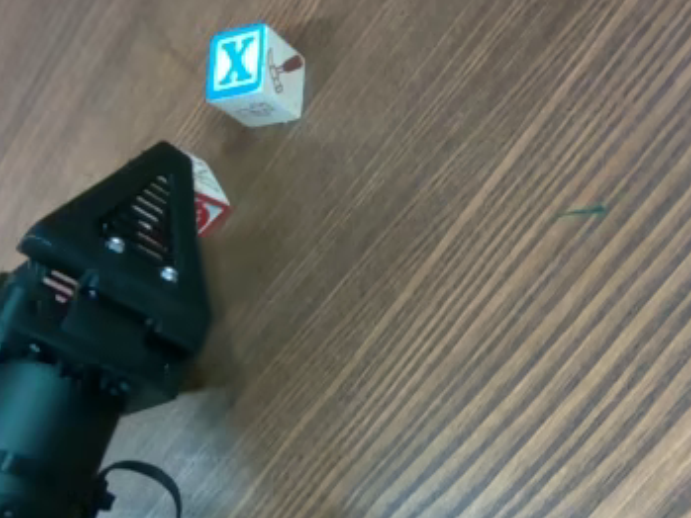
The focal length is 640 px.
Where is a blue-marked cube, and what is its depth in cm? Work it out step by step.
Location: (254, 62)
Opposite edges: (255, 24), (255, 125)
Apparent span = 125 − 24 = 101 px
Real span ≈ 4.2 cm
Distance from the camera = focal length × real span ÷ apparent span = 640 × 4.2 ÷ 101 = 26.6 cm
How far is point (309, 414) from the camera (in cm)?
26.9
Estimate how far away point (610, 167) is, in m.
0.223
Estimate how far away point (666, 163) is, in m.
0.214
